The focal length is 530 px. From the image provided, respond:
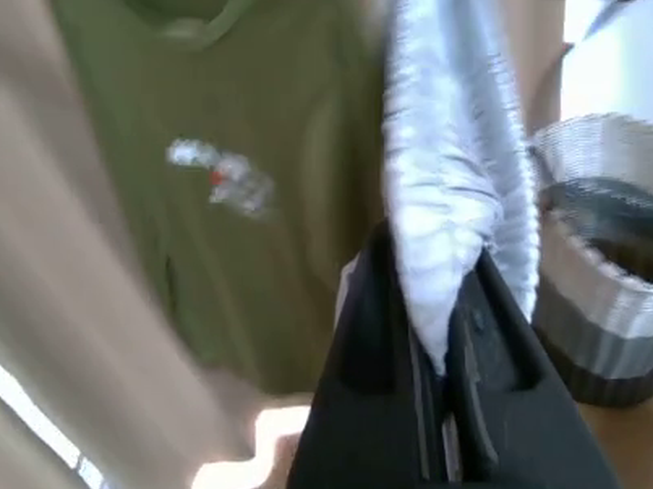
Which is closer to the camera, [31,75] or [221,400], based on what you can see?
[31,75]

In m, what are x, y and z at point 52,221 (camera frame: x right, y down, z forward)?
(-0.352, -0.030, 0.723)

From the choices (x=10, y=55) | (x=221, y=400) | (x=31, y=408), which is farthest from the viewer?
(x=221, y=400)

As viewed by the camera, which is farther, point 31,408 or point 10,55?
point 31,408

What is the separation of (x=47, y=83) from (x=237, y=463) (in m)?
0.799

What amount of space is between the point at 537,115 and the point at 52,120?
107.0 cm

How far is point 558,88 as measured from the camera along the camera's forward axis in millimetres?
1313

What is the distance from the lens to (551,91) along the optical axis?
1299 millimetres

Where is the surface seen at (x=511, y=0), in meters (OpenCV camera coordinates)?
(0.384, -0.507, 1.070)

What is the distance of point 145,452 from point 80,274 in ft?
1.222

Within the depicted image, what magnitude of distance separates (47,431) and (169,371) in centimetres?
19.1

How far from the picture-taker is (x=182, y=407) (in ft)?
3.189

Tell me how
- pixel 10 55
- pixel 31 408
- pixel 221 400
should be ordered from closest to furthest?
1. pixel 10 55
2. pixel 31 408
3. pixel 221 400

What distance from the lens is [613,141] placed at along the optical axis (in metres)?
1.130

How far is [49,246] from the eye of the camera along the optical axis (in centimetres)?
73.5

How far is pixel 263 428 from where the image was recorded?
3.692 ft

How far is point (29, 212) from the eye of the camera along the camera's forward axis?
27.75 inches

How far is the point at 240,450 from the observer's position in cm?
110.0

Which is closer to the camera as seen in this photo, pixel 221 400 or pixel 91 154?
pixel 91 154

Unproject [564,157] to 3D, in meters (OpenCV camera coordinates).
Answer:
(0.540, -0.197, 1.152)

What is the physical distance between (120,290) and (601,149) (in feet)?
3.398

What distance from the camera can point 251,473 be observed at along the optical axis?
43.79 inches

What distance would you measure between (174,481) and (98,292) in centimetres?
44.1
